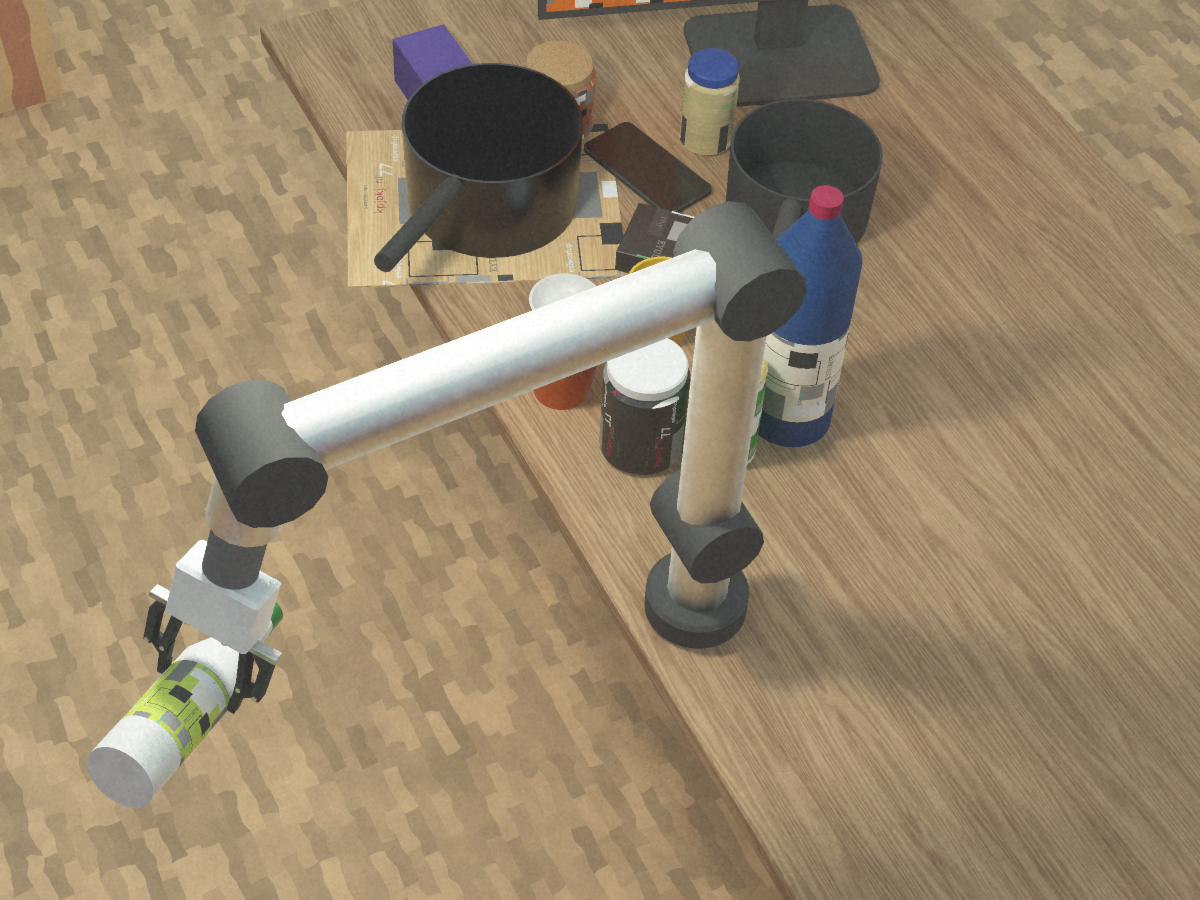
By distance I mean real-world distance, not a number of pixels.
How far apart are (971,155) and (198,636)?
3.830ft

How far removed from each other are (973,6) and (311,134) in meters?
1.210

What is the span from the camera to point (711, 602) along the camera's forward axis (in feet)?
6.056

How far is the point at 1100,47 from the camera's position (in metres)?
3.456

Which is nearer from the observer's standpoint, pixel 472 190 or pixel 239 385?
pixel 239 385

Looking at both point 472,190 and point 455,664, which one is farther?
point 455,664

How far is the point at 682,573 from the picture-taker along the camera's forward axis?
181.8 cm

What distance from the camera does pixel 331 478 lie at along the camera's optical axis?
276.9cm

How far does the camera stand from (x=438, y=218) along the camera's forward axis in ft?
7.112

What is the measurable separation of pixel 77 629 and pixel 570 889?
747 mm

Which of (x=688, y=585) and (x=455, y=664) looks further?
(x=455, y=664)

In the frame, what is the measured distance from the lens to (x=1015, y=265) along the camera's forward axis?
2218mm

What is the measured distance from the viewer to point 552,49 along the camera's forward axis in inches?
89.67

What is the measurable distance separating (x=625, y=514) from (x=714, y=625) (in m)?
0.179

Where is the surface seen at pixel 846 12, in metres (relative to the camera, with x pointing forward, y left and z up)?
(2.484, -0.312, 0.553)

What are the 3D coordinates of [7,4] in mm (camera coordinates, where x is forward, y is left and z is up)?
(3083, 930, 699)

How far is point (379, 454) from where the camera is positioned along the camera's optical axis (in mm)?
2800
